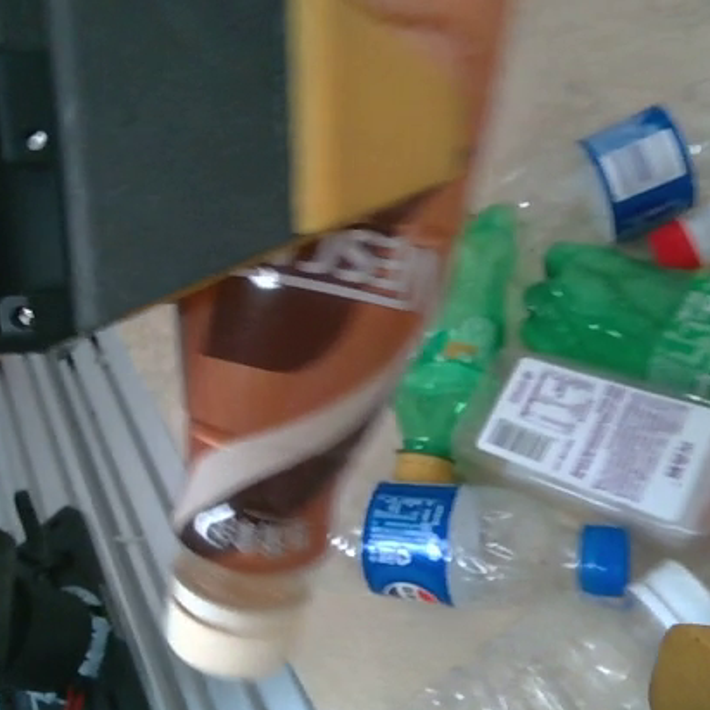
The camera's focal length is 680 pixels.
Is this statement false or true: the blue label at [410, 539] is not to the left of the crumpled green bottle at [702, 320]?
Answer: false
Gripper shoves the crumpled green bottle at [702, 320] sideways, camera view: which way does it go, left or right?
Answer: right
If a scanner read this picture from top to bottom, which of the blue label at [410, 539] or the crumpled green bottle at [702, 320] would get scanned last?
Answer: the blue label
